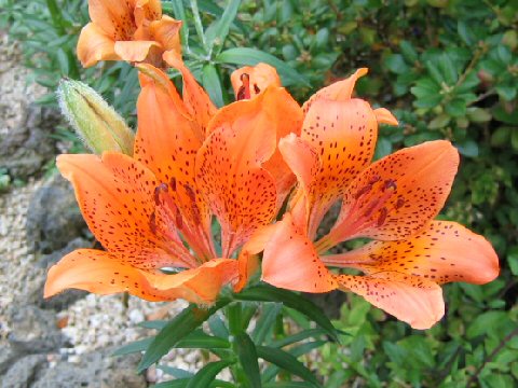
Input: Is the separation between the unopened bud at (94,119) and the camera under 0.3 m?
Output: no
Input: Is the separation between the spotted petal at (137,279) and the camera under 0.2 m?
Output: no
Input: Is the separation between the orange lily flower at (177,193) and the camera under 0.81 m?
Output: yes
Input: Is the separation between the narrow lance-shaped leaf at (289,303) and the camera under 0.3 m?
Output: no
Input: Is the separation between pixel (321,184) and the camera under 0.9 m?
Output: yes
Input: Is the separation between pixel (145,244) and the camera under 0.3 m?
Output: no
